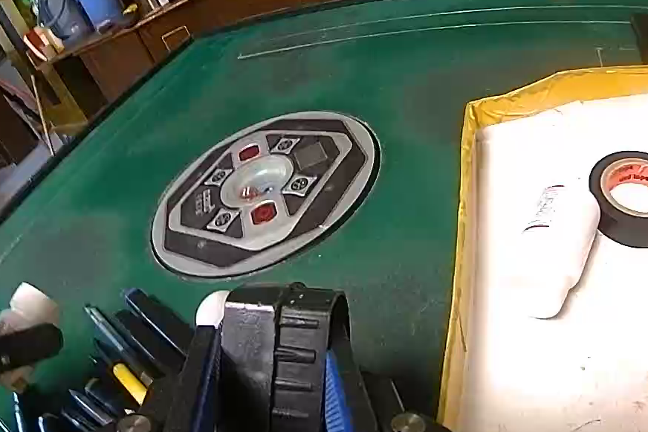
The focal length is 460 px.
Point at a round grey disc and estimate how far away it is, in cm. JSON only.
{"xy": [270, 188], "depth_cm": 34.8}
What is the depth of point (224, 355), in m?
0.111
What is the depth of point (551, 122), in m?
0.245
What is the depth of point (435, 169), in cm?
29.1
